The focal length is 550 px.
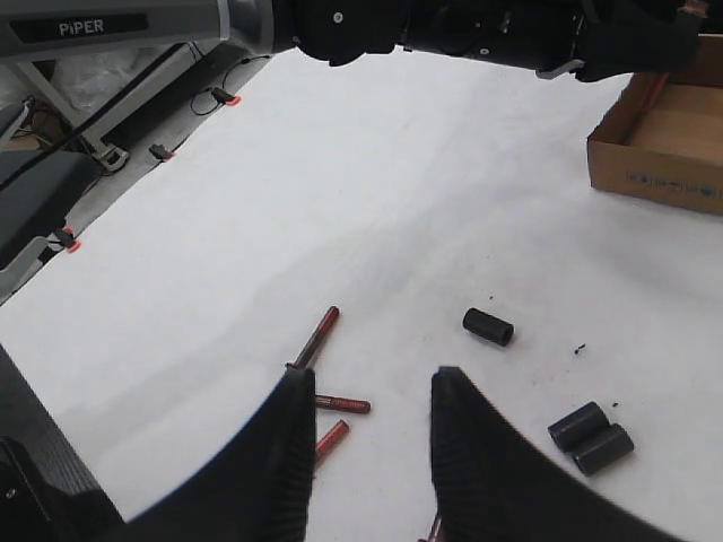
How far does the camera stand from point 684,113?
1.602ft

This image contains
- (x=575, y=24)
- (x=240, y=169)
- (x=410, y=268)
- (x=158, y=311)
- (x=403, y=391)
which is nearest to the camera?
(x=575, y=24)

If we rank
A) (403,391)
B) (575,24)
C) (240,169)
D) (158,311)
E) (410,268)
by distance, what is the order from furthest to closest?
1. (240,169)
2. (158,311)
3. (410,268)
4. (403,391)
5. (575,24)

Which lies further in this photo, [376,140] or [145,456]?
[376,140]

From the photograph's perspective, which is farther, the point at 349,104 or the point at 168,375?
the point at 349,104

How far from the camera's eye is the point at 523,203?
491 millimetres

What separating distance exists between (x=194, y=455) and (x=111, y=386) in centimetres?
13.8

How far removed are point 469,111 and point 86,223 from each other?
1875 millimetres

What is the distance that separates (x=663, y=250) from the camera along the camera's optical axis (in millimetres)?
415

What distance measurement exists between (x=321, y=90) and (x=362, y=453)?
49.2 cm

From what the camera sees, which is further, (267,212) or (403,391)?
(267,212)

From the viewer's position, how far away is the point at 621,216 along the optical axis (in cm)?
44.7

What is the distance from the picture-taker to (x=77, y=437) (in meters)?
0.51

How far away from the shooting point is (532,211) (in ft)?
1.58

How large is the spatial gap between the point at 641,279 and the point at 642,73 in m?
0.19

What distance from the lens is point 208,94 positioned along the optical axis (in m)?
2.33

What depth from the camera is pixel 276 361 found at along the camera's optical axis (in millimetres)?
479

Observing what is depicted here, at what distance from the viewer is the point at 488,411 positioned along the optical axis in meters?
0.09

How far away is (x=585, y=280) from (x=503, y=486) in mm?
380

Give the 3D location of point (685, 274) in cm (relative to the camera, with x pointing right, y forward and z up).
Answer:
(22.5, 39.7, -2.1)

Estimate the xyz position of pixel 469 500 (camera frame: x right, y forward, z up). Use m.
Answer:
(0.014, 0.078, -0.036)

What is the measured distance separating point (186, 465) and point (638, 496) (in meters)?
0.33

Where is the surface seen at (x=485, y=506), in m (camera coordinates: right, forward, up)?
(0.014, 0.069, -0.032)
